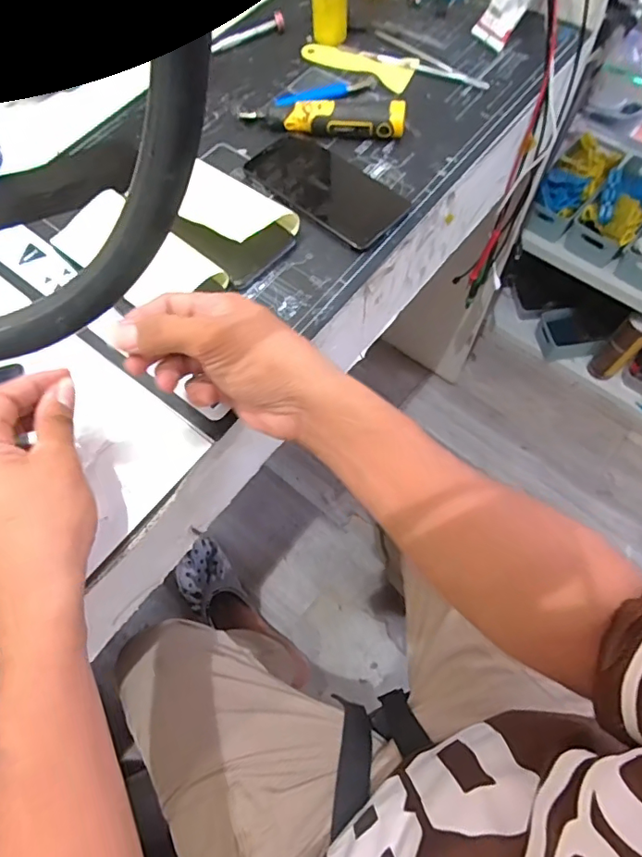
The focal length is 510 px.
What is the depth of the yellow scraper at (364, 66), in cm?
53.7
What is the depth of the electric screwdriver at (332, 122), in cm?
48.6
